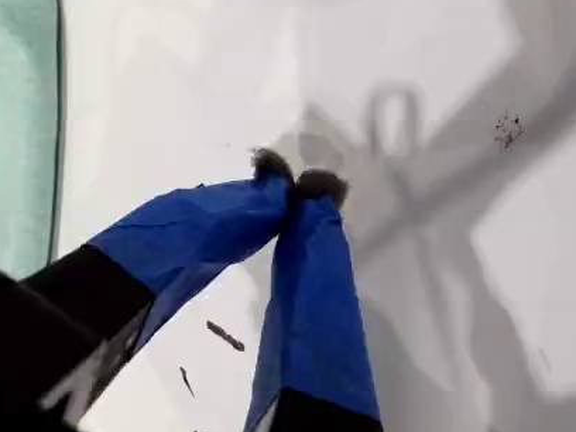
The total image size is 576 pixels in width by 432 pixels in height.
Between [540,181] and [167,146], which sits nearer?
[540,181]

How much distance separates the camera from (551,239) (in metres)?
0.129

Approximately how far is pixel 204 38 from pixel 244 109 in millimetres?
20

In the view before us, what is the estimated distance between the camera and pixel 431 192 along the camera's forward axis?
0.142 meters

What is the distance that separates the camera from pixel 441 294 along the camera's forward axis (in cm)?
14.8

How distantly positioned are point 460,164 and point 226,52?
0.063m

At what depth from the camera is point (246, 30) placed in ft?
0.522

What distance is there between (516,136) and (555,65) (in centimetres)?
1.4

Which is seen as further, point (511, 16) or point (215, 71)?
point (215, 71)

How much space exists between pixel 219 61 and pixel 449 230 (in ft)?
0.223

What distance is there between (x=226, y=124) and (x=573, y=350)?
0.093 meters

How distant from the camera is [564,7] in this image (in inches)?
4.59

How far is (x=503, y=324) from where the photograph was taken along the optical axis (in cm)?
14.1

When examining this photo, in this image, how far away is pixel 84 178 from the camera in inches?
8.58

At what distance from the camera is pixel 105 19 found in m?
0.189

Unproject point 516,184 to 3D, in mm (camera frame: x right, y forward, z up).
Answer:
(43, 130, 6)

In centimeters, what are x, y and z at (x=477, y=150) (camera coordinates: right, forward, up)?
(3.6, 13.3, 1.2)

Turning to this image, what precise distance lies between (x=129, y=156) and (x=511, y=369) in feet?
0.389

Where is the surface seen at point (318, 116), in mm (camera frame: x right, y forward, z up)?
(7, 153, 22)

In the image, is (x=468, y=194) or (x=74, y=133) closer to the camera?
(x=468, y=194)

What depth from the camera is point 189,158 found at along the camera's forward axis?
183mm
